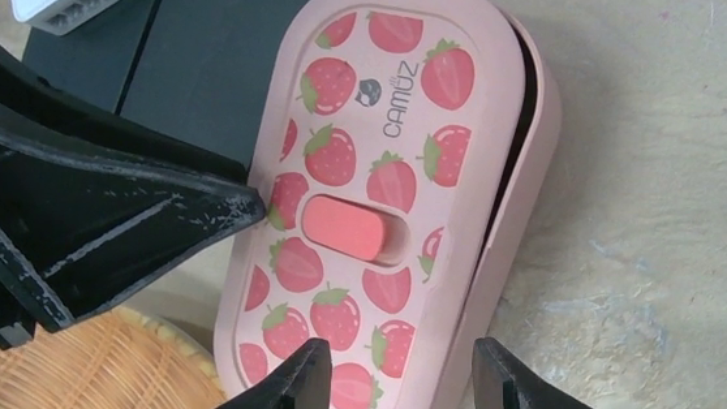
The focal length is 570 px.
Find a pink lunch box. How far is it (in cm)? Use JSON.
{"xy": [408, 137], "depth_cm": 20.4}
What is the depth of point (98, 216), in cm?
19.5
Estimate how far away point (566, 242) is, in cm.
23.2
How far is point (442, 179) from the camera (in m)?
0.199
